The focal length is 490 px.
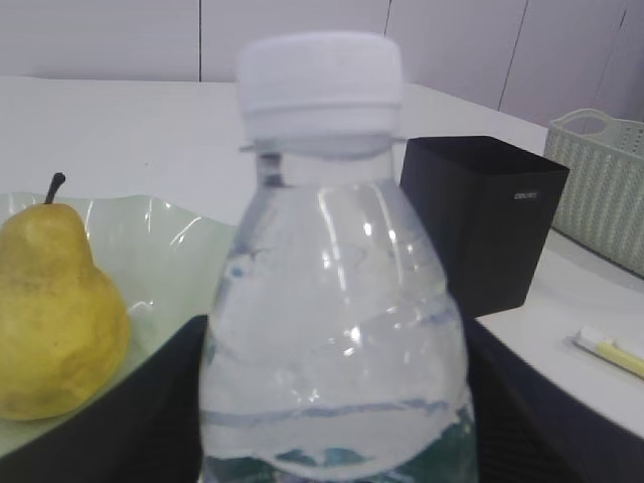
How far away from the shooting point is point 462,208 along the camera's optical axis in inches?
11.65

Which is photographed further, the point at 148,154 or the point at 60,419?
the point at 148,154

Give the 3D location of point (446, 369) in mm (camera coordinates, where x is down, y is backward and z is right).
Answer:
(29, -101, 25)

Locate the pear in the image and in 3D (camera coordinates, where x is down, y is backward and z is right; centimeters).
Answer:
(55, 312), at (3.5, -20.2, -10.8)

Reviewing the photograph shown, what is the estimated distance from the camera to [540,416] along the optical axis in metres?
0.078

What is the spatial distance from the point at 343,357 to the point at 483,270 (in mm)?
243

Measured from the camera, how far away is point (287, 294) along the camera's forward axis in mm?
99

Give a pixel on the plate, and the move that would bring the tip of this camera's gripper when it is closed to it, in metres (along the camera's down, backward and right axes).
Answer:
(161, 232), offset (-0.027, -0.182, -0.100)

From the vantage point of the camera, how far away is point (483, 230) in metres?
0.299

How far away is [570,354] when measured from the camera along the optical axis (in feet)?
1.012

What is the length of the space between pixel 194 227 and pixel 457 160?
0.564ft

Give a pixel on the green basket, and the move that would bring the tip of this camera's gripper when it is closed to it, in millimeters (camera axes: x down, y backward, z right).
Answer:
[605,180], offset (-71, -310, 241)

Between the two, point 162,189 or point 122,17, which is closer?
point 162,189

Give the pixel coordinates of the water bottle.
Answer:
[332,303]

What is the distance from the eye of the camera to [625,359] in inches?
11.72

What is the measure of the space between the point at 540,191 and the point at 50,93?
0.642 m

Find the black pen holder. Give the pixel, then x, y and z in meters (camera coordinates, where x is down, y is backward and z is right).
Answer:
[483, 220], at (-0.003, -0.295, 0.096)

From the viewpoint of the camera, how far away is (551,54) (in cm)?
134.0

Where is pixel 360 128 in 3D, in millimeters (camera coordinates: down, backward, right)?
(-20, -102, 8)

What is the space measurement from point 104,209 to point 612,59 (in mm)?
1594

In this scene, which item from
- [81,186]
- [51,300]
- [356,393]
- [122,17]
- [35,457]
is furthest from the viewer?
[122,17]

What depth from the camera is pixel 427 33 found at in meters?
1.113
